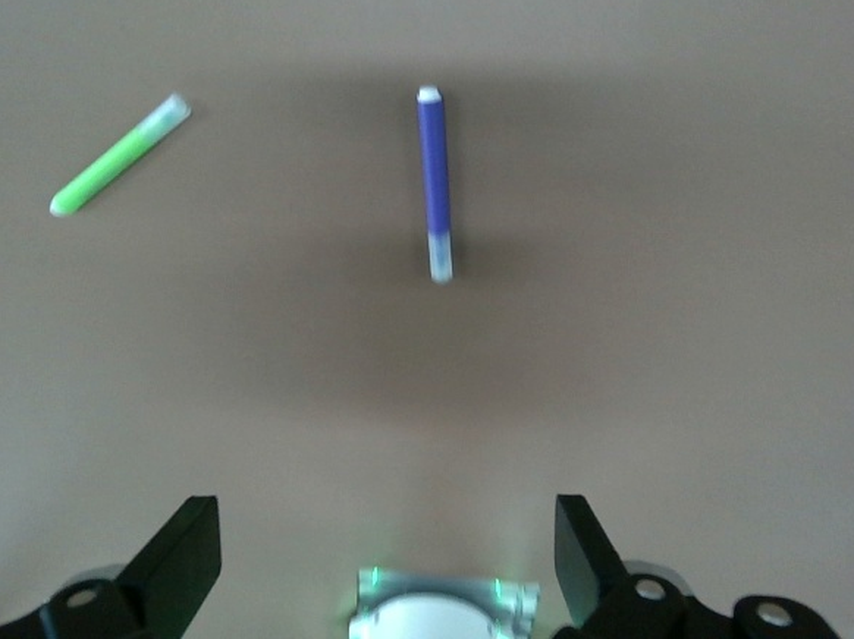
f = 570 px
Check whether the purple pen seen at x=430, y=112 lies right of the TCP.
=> Yes.
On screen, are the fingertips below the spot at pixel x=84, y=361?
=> Yes.
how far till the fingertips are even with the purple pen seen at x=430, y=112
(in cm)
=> It's 20.7 cm.
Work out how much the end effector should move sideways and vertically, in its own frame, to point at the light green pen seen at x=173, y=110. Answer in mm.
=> The sideways and vertical offset from the gripper's axis to the light green pen seen at x=173, y=110 is 155 mm to the left and 164 mm up.
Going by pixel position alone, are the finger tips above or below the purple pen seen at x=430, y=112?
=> The finger tips appear below the purple pen seen at x=430, y=112 in the picture.
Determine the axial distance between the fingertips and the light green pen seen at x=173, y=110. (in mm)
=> Still 224 mm.
